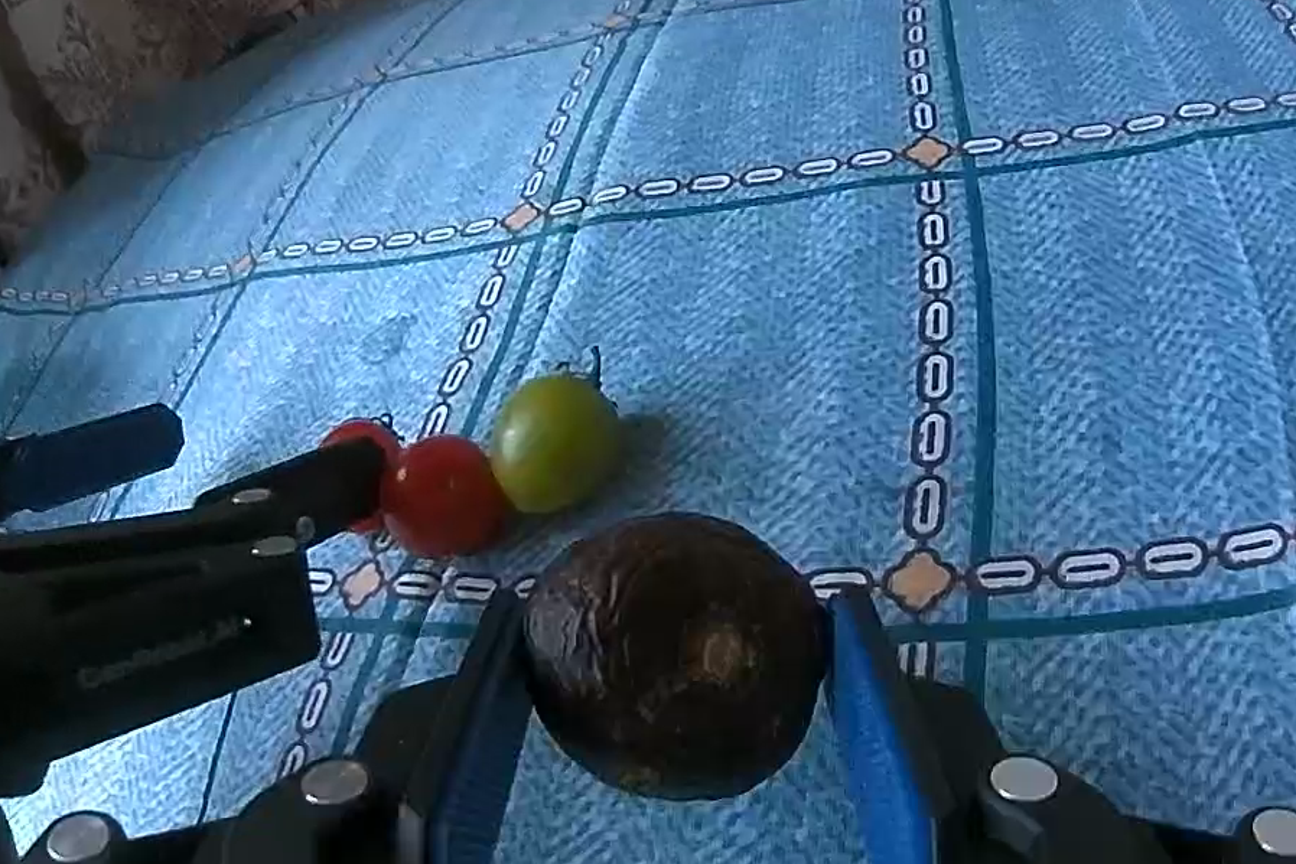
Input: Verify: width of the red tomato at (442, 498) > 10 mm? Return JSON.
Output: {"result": true}
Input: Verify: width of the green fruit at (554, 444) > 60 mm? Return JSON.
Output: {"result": false}
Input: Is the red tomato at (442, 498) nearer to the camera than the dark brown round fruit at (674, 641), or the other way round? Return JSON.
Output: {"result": "dark brown round fruit"}
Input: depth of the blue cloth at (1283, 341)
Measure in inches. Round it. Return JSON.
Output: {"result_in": 6}
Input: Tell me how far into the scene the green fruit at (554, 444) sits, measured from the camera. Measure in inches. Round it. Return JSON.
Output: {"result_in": 7}
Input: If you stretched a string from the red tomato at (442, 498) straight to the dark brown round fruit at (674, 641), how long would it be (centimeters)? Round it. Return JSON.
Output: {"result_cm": 9}
